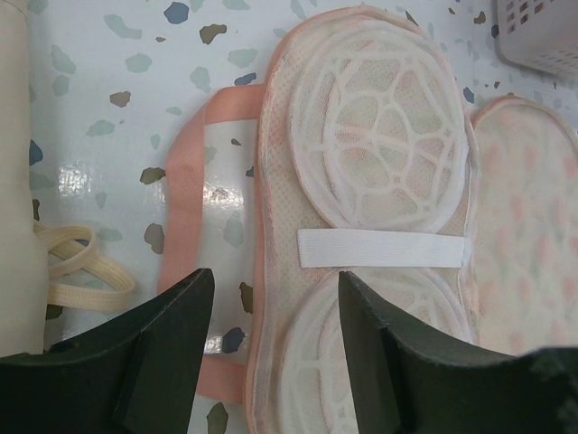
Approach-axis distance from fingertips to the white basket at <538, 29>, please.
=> About 23 centimetres along the axis.
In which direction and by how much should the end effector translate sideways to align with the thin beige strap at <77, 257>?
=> 9 centimetres left, roughly.
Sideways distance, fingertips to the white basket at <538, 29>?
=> Around 21 centimetres right.
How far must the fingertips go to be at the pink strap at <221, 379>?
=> About 8 centimetres from the pink strap at <221, 379>.
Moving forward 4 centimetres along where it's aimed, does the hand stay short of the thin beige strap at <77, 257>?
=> Nope.
